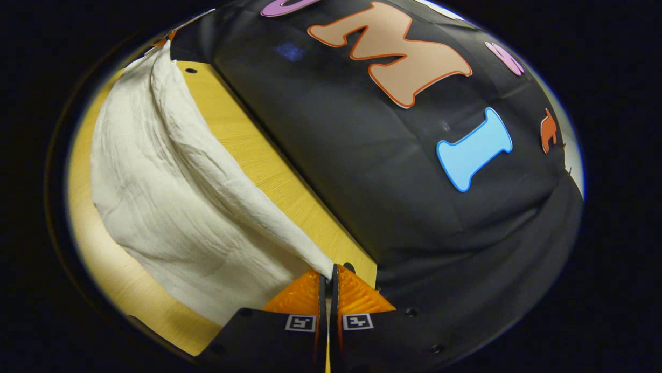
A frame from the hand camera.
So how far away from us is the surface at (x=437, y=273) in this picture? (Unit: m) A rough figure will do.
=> 0.47 m
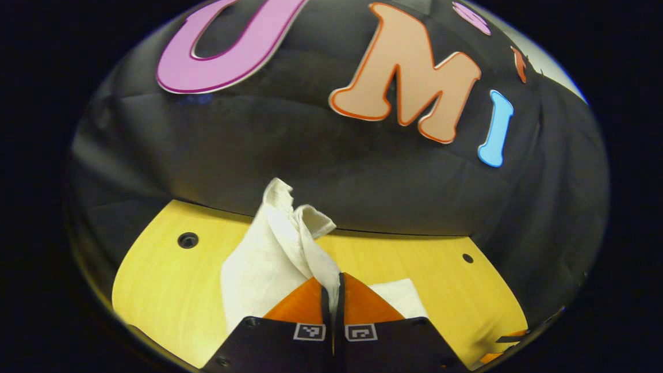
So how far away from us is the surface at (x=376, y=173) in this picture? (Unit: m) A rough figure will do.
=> 0.39 m
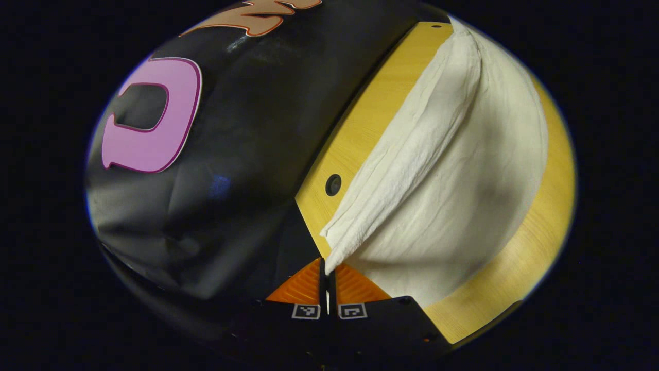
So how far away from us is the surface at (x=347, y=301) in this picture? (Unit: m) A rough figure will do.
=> 0.07 m
